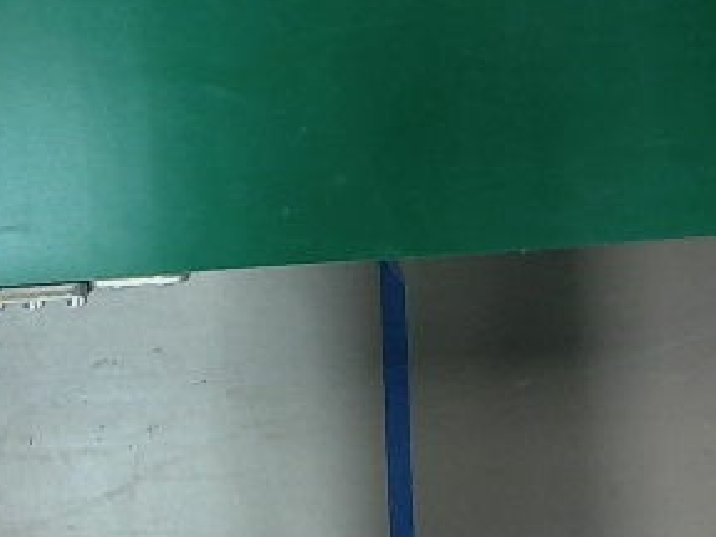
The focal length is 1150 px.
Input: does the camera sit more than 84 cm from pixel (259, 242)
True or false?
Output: false
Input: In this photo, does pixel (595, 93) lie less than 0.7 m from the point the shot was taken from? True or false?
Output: true
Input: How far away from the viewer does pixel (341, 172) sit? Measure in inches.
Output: 15.3 in
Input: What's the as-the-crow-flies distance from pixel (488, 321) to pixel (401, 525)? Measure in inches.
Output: 3.6 in
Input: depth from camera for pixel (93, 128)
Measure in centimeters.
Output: 38.1 cm
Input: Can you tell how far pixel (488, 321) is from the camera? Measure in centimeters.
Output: 47.1 cm
